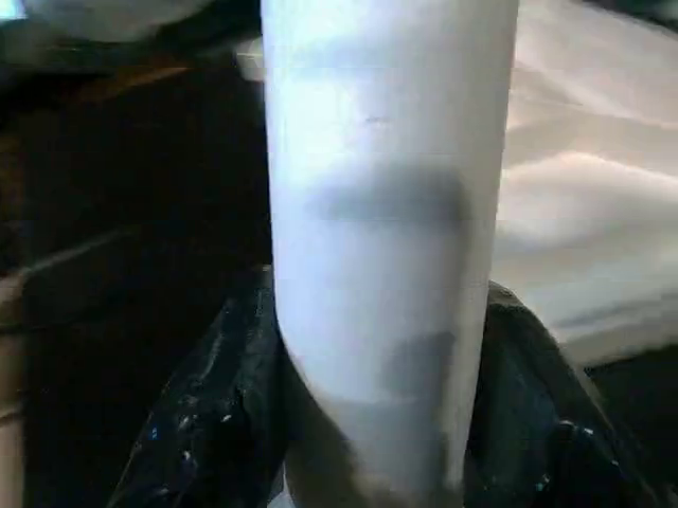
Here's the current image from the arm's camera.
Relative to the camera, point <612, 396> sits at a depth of twenty-one centimetres.
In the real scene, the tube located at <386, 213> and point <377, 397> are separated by three centimetres, point to point.
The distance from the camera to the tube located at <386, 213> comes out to six centimetres.
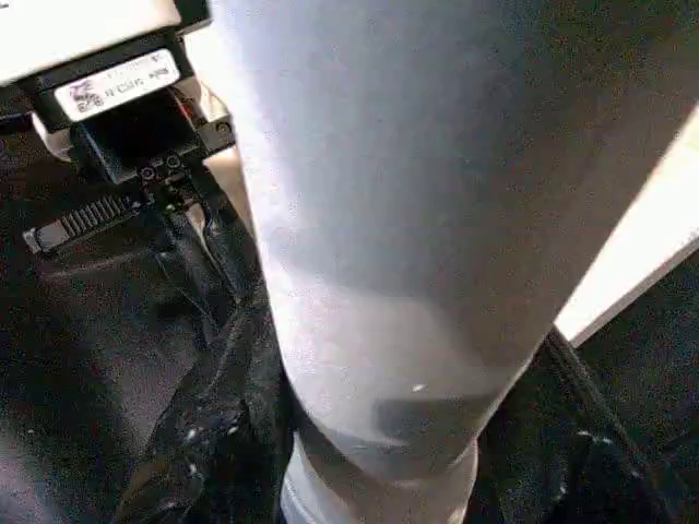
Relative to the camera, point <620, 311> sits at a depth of twenty-one centimetres.
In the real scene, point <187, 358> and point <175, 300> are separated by three centimetres, point to point.
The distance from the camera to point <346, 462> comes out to eight centimetres.
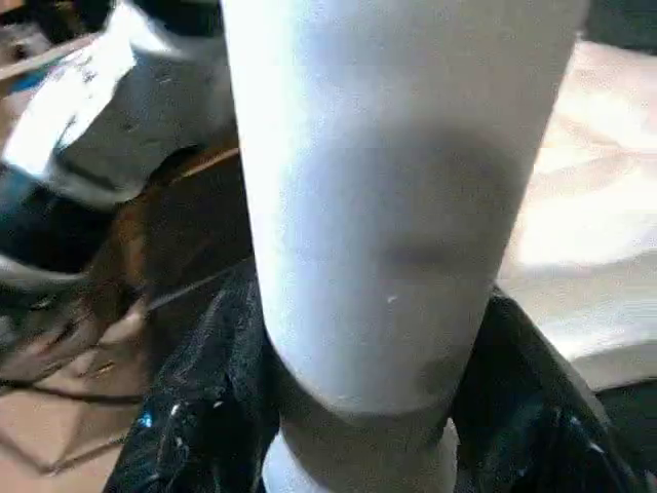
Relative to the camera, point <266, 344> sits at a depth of seven centimetres.
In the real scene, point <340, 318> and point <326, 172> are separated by two centimetres, point to point.
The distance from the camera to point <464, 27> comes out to four centimetres.
